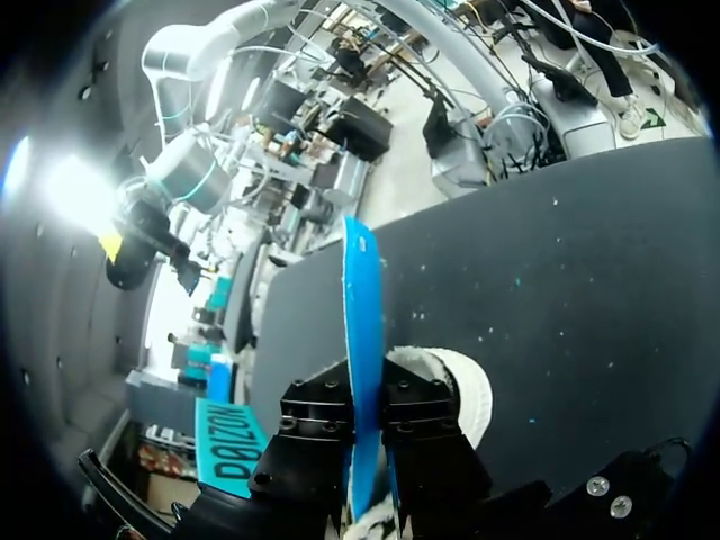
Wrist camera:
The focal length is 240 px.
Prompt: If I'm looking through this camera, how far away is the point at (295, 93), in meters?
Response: 1.537 m

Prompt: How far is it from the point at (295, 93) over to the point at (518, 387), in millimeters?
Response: 2330 mm

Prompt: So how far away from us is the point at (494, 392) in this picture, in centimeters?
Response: 12.4 cm

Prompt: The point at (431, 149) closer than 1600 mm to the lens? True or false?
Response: true

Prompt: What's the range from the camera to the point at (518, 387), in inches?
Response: 4.4 in

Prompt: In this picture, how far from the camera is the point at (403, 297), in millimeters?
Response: 216 mm

